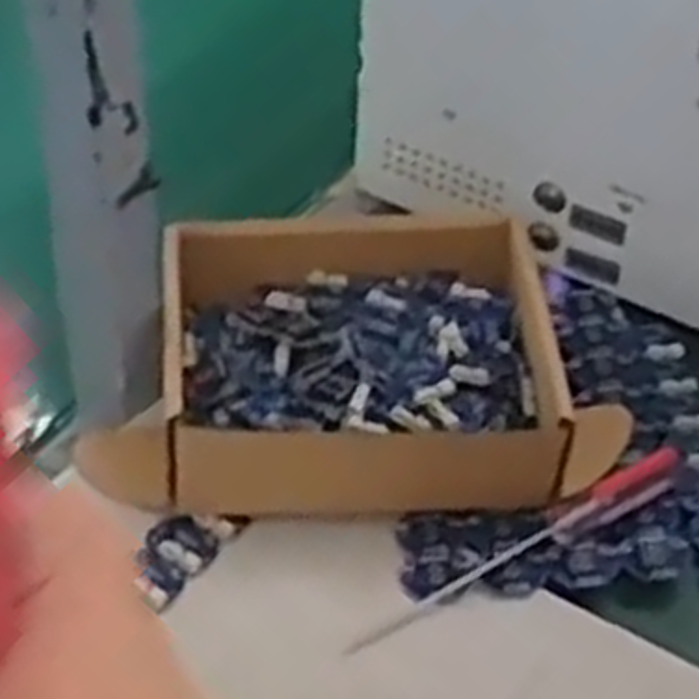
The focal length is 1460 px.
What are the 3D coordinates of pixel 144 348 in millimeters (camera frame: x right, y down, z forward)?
(-84, -1, 606)

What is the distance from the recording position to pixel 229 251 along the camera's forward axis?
0.671 m

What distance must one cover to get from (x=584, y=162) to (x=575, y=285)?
0.071m

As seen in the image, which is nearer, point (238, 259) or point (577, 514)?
point (577, 514)

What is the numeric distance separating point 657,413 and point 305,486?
0.168 metres

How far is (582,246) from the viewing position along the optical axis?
0.692 meters

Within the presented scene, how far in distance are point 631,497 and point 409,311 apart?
0.430 ft

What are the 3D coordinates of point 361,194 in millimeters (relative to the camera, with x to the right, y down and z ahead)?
(6, -81, 756)

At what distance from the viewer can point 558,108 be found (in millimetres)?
651

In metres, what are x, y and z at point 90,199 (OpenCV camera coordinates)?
(-0.097, -0.057, 0.555)

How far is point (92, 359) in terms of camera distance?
609mm

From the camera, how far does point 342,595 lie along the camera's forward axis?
589mm

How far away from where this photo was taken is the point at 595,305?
69.4 centimetres

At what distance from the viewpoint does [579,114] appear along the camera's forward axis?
25.45 inches

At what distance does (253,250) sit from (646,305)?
190 mm

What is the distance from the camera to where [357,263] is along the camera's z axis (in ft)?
2.231

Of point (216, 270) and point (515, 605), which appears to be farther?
point (216, 270)

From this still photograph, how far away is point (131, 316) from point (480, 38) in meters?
0.201

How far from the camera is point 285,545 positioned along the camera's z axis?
59.7 centimetres

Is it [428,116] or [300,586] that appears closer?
[300,586]
